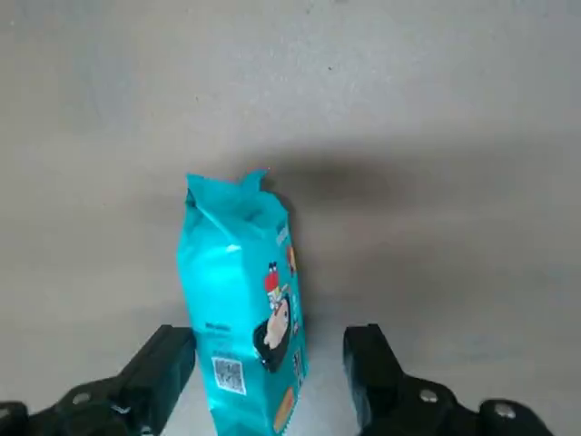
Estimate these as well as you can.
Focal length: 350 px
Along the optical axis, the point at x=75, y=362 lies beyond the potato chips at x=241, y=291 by 7.8 cm.
